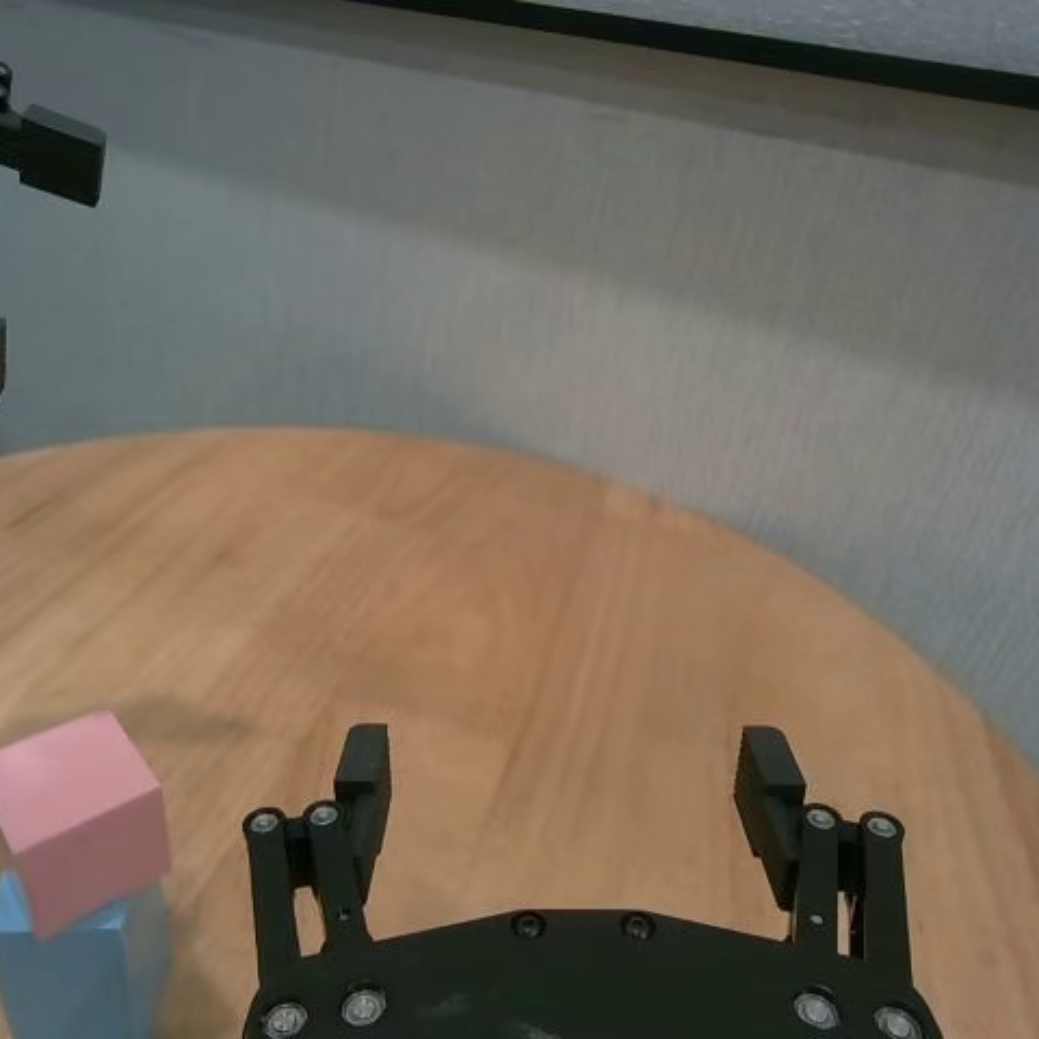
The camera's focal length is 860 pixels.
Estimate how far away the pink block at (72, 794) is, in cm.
19.2
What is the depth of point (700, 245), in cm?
45.5
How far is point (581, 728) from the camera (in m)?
0.346
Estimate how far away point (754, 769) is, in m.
0.156
